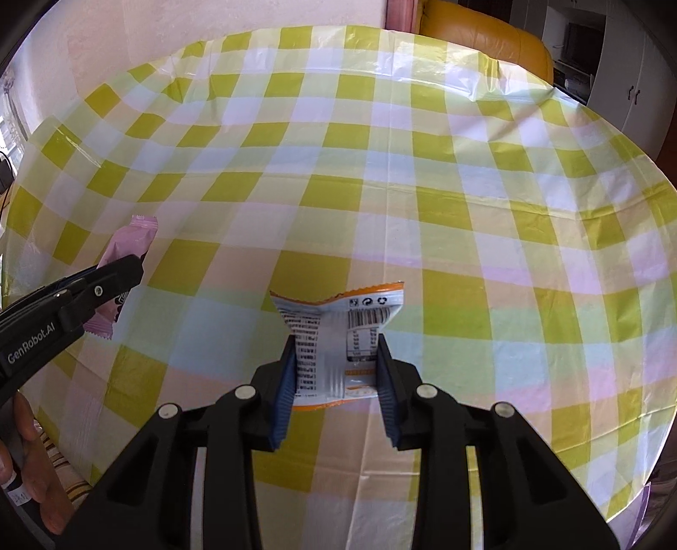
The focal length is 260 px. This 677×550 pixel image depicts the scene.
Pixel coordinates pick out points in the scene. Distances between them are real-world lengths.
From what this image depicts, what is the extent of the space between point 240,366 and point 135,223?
116 mm

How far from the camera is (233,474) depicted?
1.75 inches

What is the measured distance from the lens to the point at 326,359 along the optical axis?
0.101 metres

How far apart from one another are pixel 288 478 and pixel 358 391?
0.079 metres

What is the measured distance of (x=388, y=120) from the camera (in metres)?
0.315

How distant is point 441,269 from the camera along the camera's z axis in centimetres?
20.1

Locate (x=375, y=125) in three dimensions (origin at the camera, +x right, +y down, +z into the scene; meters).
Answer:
(0.050, -0.202, 0.313)

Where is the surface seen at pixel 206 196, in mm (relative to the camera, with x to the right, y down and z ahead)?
(-144, -86, 254)

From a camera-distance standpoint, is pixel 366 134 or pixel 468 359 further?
pixel 366 134

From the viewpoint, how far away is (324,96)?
329 millimetres

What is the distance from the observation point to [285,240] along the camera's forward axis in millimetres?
216

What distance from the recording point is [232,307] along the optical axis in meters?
0.178

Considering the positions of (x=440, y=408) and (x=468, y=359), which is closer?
(x=440, y=408)

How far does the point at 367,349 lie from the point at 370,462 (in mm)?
80

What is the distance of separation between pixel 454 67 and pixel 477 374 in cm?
44.4

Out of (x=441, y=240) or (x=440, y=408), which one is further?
(x=441, y=240)

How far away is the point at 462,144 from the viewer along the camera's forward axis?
0.294 metres

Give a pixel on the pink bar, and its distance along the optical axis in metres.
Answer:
(129,245), 0.118 metres
